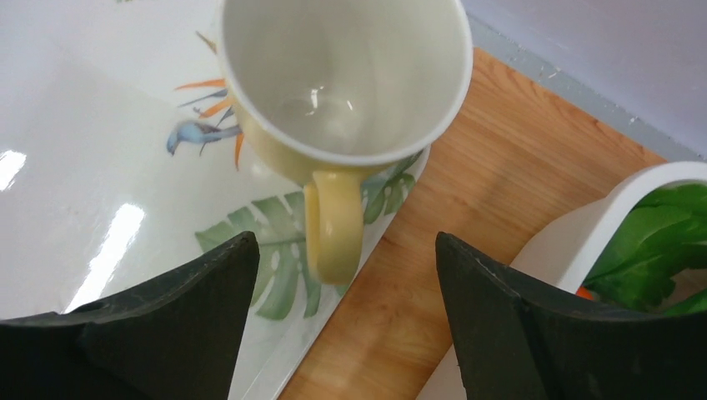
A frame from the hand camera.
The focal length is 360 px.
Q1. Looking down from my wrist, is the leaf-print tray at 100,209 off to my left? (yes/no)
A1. yes

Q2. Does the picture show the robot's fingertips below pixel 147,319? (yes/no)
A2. No.

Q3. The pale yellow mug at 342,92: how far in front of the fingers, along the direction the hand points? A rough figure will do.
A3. Something like 0.09 m.

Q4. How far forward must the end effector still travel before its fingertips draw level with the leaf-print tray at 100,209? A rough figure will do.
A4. Still 0.03 m.

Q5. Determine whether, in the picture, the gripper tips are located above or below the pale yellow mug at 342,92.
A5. In the picture, the gripper tips are below the pale yellow mug at 342,92.

